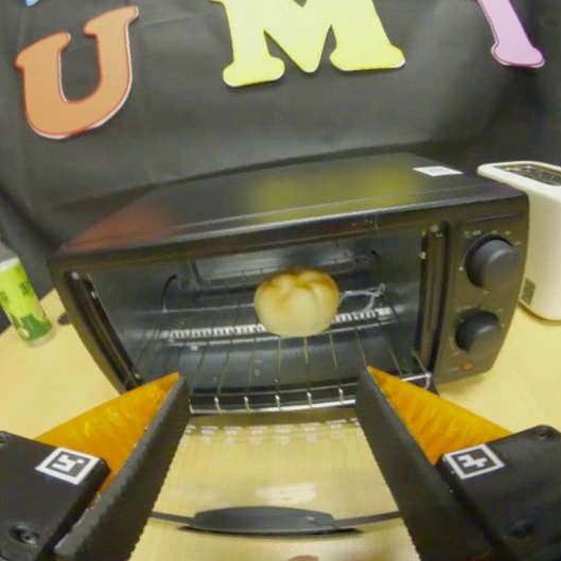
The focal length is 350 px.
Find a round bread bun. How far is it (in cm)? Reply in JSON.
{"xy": [298, 295], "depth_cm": 26.0}
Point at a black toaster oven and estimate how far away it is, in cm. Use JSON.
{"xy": [406, 226], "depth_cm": 17.9}
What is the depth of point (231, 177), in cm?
36.7
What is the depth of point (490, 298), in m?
0.193
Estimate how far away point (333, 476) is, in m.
0.193
